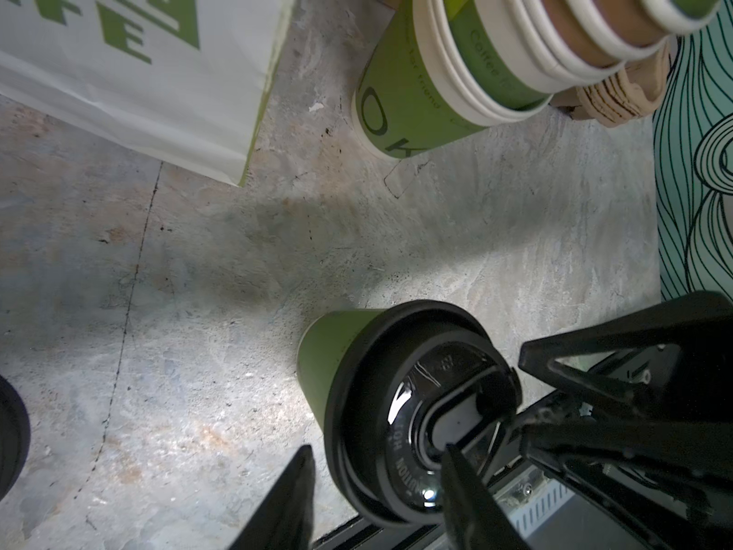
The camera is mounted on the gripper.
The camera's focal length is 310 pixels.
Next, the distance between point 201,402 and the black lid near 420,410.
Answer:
6.0 inches.
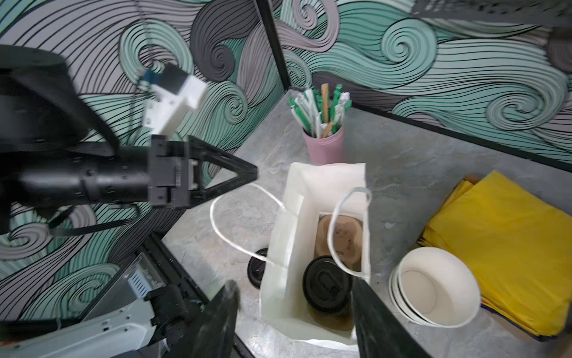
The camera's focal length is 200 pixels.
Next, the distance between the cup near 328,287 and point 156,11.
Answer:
26.3 inches.
